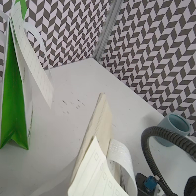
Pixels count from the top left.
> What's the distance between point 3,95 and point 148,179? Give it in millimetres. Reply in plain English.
They're about 273 mm apart.
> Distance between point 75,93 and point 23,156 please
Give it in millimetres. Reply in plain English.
The distance is about 290 mm.
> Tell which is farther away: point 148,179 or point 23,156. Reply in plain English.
Point 23,156, by depth.
